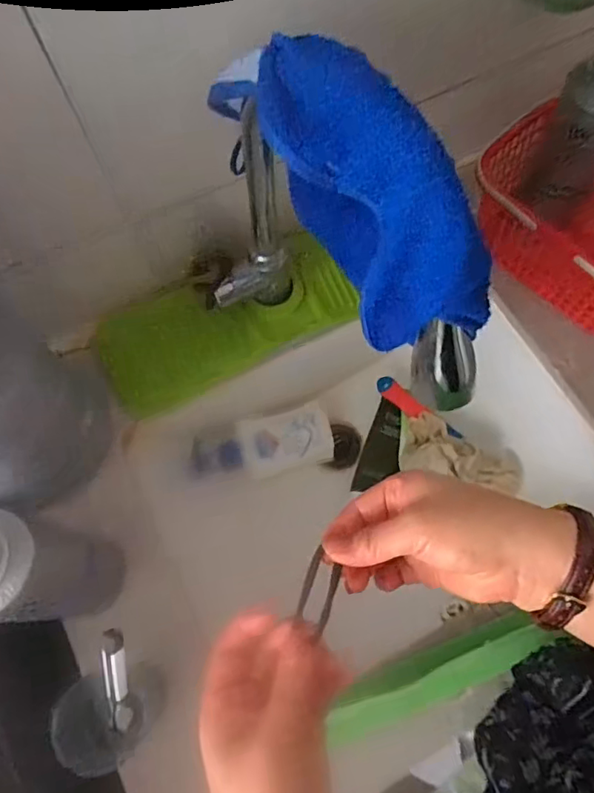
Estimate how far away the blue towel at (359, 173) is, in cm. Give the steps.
Edges: (285, 35), (413, 343)
Real span ≈ 21.0 cm
Span in pixels = √((413 − 285)² + (343 − 35)²) = 334 px
Focal length ≈ 560 px
Distance from the camera = focal length × real span ÷ span in pixels = 560 × 21.0 ÷ 334 = 35.2 cm
